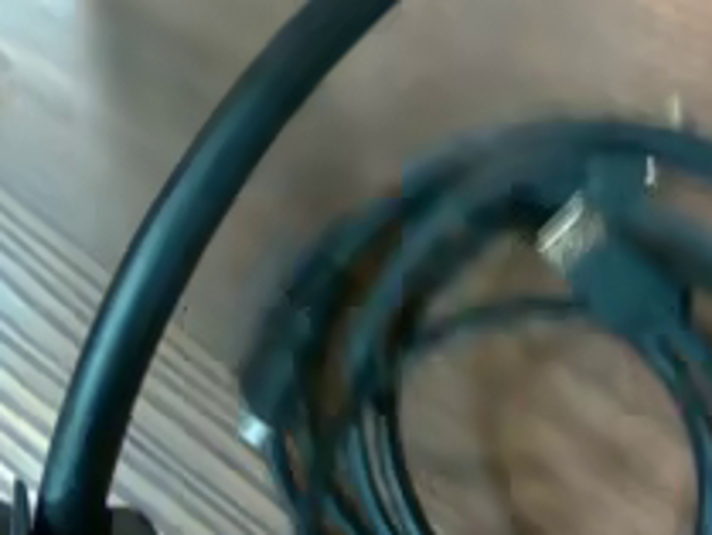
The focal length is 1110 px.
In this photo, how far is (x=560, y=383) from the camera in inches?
10.97

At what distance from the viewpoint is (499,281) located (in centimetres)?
28.1

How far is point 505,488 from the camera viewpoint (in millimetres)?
284

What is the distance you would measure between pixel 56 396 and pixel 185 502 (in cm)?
4.8

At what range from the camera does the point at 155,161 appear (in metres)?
0.30

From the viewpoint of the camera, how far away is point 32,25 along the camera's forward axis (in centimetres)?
31.0

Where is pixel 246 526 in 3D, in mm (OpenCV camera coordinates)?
(-30, 68, 302)

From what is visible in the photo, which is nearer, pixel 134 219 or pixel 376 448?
pixel 376 448

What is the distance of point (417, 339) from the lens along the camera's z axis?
0.931 ft

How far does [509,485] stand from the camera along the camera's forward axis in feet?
0.93

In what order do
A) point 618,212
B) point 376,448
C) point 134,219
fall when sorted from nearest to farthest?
point 618,212 < point 376,448 < point 134,219

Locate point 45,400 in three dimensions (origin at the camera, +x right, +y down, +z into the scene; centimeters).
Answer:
(-9.0, 3.9, 31.6)

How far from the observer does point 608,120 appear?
0.889 ft

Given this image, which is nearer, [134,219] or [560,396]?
[560,396]

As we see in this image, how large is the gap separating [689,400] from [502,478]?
45 mm

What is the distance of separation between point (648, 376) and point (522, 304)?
0.098ft

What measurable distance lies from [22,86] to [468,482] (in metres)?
0.16

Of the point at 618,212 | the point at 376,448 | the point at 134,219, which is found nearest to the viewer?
the point at 618,212

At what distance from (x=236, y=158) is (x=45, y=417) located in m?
0.24

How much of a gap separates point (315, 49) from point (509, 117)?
0.601ft

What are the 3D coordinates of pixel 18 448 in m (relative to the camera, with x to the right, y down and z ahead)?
(-0.099, 0.054, 0.320)

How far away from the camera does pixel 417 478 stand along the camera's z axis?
289mm
